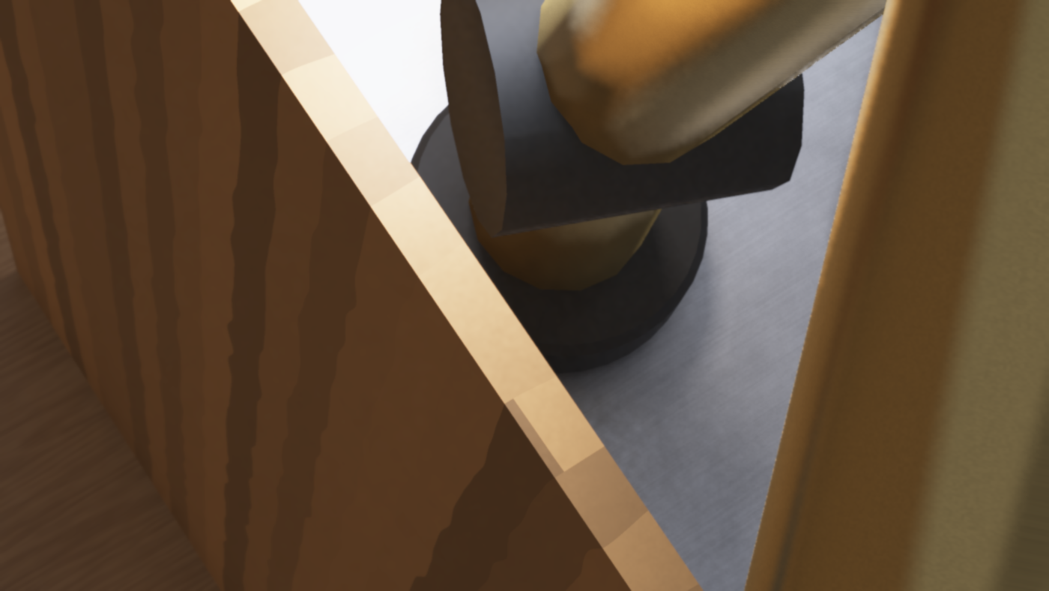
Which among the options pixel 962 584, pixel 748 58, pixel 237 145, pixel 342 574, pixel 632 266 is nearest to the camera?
pixel 962 584

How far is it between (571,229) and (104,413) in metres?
1.074

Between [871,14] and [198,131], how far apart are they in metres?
0.412

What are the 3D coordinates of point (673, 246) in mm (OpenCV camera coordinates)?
(65, -21, 934)

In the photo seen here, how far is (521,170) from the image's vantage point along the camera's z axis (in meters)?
0.754

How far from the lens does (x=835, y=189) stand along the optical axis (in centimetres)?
99.2

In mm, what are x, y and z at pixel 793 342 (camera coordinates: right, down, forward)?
(121, 21, 966)

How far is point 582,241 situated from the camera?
0.862 meters

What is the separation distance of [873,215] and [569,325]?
574 millimetres

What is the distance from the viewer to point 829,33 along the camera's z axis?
22.66 inches

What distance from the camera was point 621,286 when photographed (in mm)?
925

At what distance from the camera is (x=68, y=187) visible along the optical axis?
1324 millimetres

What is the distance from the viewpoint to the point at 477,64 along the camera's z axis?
769 mm

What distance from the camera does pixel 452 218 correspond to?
36.38 inches

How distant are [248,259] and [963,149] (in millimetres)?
652

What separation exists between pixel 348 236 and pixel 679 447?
0.234 m

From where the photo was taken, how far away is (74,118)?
1.164 metres

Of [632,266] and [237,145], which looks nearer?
[237,145]

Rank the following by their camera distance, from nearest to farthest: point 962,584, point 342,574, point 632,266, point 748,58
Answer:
point 962,584 < point 748,58 < point 632,266 < point 342,574

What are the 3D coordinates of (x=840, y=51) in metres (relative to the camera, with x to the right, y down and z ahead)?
(0.149, -0.115, 1.014)

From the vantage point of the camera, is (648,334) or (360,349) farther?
(648,334)
